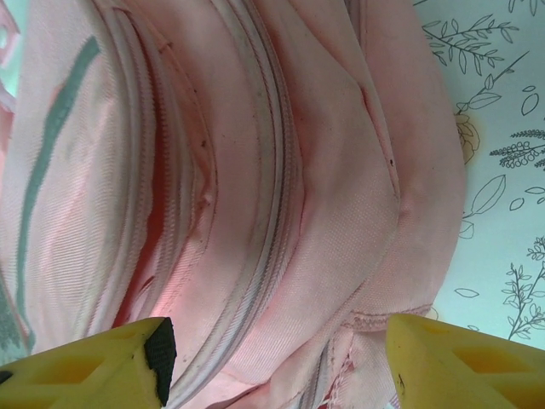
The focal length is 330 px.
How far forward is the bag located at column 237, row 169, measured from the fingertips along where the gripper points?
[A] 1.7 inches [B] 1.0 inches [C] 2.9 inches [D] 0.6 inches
[A]
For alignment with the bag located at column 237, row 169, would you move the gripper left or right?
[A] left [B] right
[A]
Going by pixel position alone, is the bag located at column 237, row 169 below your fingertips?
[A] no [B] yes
[A]
